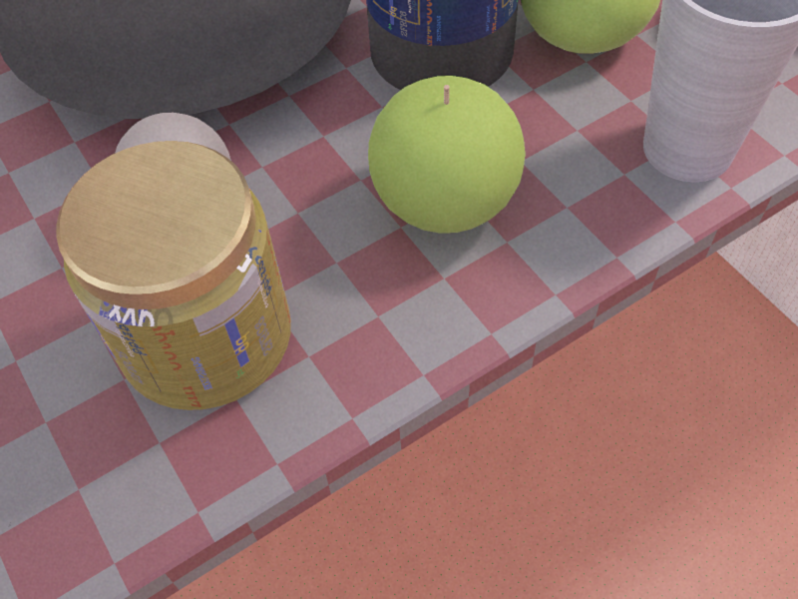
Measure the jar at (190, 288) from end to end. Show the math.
True size ≈ 12.1 cm
Edges: (111, 156), (251, 389)
Apparent size = sqrt((251 - 111)^2 + (389 - 156)^2) = 272 px
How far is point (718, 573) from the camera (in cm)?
102.8
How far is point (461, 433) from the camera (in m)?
1.13
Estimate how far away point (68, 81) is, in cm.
52.8
